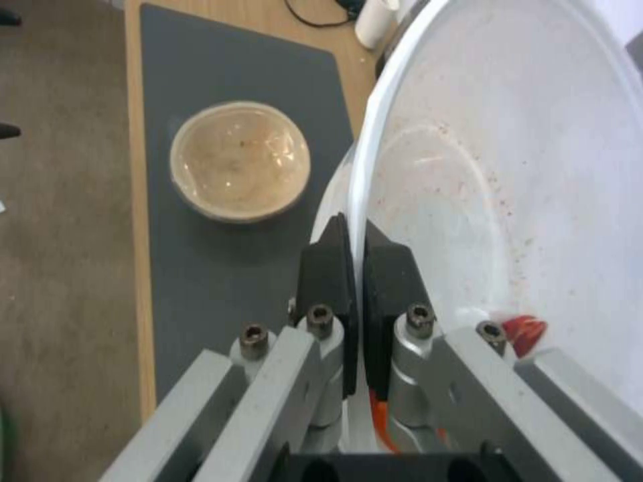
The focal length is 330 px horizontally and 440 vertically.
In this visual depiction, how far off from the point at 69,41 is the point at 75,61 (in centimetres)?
7.5

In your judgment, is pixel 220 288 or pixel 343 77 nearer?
pixel 220 288

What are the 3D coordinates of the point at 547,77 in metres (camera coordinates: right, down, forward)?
(0.129, -0.070, 0.184)

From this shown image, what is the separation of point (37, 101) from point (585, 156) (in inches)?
62.90

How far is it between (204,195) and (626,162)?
463 millimetres

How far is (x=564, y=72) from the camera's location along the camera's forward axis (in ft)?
0.593

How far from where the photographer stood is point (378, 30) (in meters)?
0.775

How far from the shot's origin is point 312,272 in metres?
0.103

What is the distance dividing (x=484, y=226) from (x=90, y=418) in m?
1.212

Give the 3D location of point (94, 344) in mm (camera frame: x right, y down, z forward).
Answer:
(-743, 256, 1055)

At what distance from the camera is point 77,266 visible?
1.097 m

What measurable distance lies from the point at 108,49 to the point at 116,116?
0.254 m

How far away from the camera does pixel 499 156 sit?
208 mm

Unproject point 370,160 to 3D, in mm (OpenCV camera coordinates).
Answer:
(18, -22, 120)

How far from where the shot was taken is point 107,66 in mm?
1343

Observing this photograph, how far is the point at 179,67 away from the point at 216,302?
1.033 feet

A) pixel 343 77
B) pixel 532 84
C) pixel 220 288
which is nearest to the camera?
pixel 532 84

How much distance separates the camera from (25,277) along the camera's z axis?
1.027 metres

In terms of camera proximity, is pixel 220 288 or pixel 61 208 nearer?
pixel 220 288

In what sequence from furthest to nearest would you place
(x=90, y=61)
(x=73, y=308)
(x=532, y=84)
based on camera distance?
(x=90, y=61) → (x=73, y=308) → (x=532, y=84)

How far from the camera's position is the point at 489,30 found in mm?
168

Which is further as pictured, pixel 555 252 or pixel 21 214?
pixel 21 214

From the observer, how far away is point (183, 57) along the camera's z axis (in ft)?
1.850
